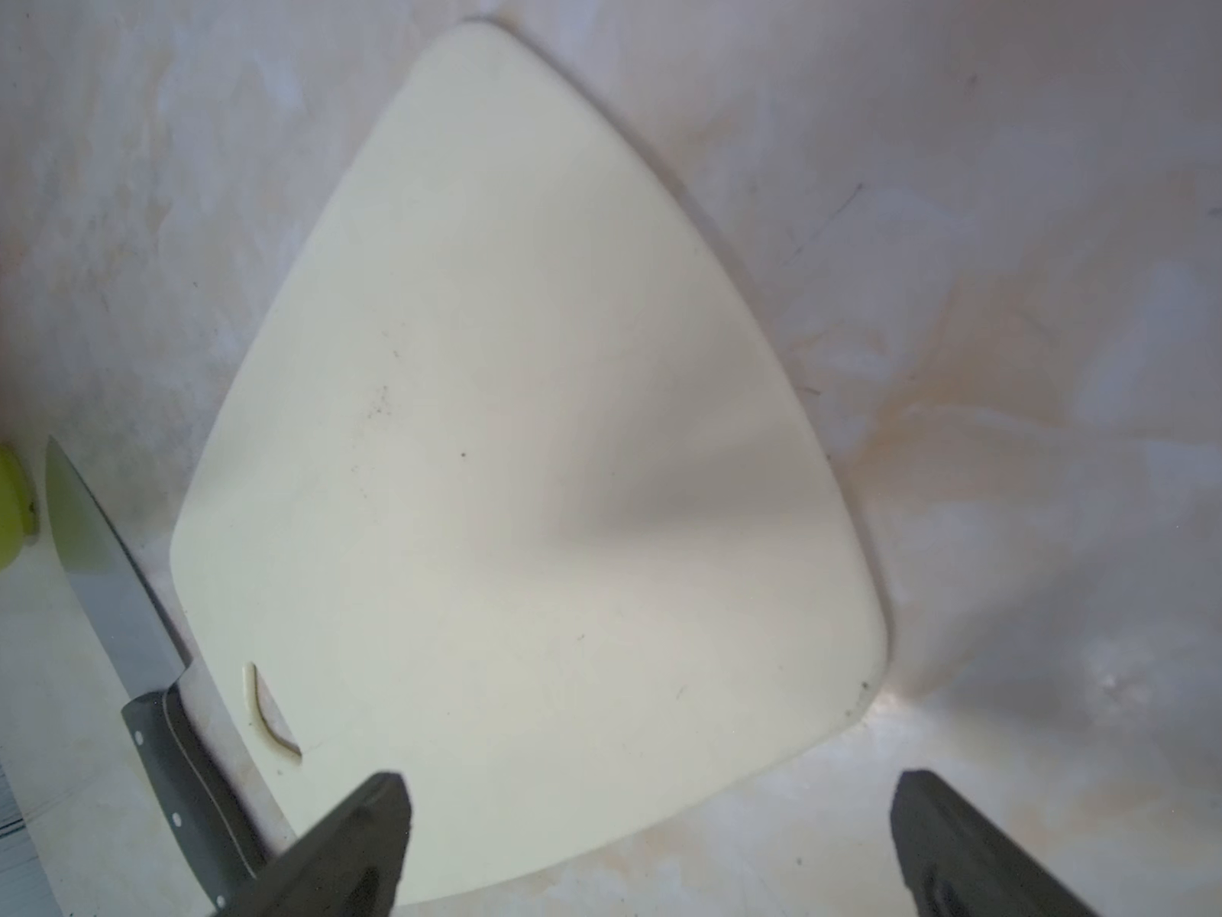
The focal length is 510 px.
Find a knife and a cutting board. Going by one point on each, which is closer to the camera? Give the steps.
Knife: at (217, 838), depth ~ 25.8 cm
Cutting board: at (517, 549), depth ~ 15.0 cm
Depths: 15.0 < 25.8
Closer: cutting board
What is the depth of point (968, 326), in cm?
9.2
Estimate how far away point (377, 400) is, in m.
0.162
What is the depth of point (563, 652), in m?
0.151
